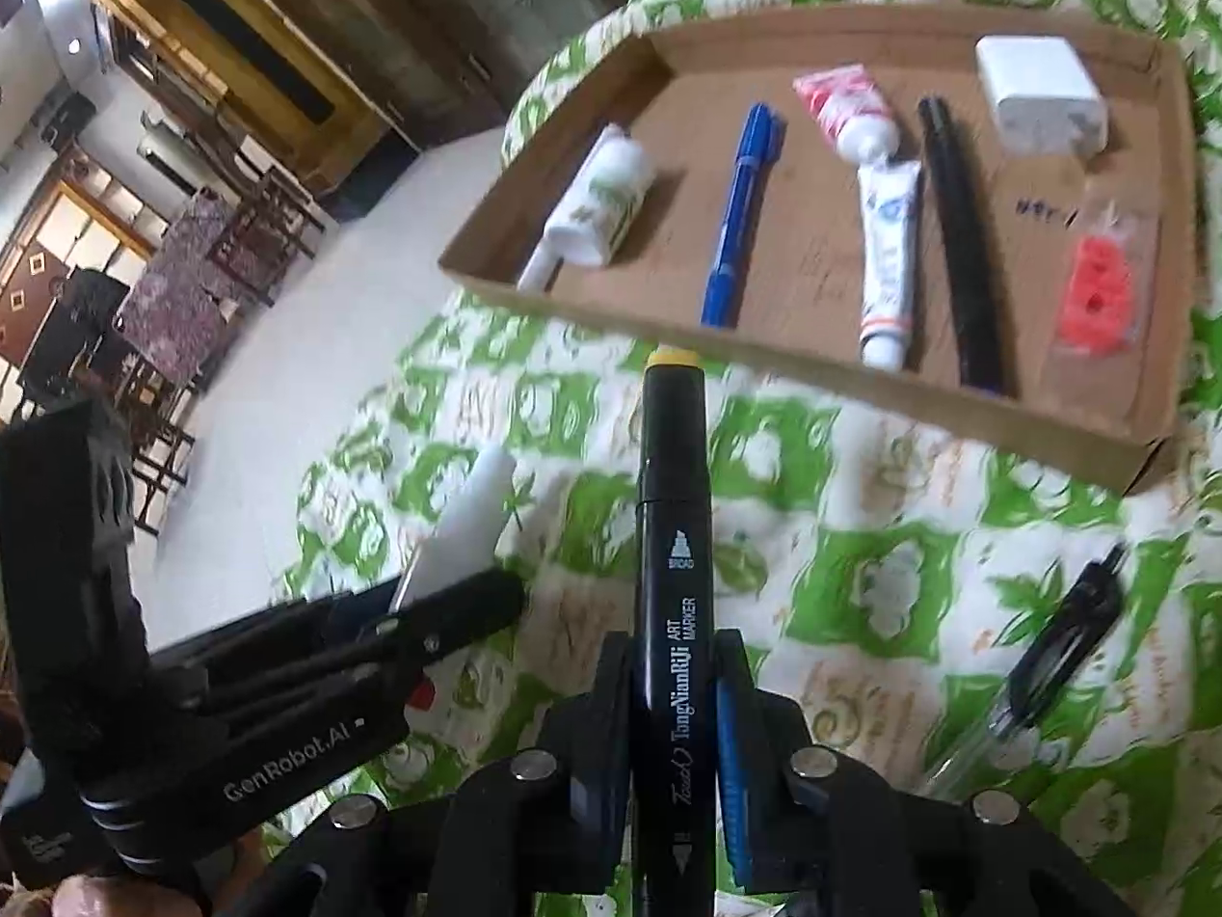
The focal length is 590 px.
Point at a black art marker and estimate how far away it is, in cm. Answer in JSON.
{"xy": [672, 712], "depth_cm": 9.7}
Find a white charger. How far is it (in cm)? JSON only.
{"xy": [1047, 102], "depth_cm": 15.2}
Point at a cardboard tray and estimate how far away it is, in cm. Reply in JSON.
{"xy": [682, 90], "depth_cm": 29.7}
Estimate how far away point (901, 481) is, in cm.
16.5
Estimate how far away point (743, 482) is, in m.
0.189
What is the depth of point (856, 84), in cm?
21.7
